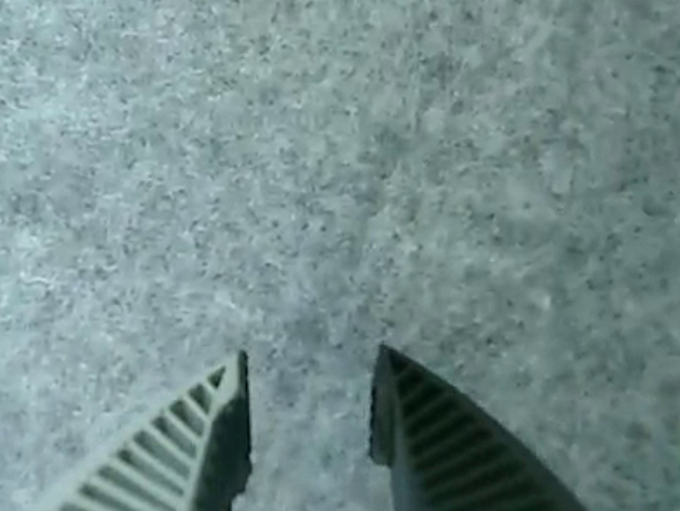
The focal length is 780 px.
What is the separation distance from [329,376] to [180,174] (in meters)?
0.050

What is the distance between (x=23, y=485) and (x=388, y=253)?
85 mm

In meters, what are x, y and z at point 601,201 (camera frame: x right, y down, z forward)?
(0.051, -0.011, 0.156)

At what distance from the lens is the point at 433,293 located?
6.10 inches

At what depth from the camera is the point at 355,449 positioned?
153mm

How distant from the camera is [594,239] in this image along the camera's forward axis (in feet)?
0.510

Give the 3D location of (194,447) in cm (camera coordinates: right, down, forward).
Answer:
(-1.9, 2.6, 10.4)

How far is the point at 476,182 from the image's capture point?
156mm

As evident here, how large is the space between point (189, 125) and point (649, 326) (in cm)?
9.9

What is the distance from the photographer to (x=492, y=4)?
0.515ft

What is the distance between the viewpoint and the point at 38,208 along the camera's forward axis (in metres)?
0.156

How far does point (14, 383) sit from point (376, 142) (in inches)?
3.40

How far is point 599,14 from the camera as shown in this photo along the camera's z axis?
157 millimetres

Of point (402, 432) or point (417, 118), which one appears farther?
point (417, 118)

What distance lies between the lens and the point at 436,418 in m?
0.116

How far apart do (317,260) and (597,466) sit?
0.067 metres

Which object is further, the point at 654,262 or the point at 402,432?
the point at 654,262

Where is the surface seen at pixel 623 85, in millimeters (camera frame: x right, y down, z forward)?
(56, -33, 157)

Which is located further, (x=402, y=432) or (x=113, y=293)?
(x=113, y=293)

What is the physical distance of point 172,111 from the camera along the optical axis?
15.6 centimetres

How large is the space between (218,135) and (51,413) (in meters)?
0.064
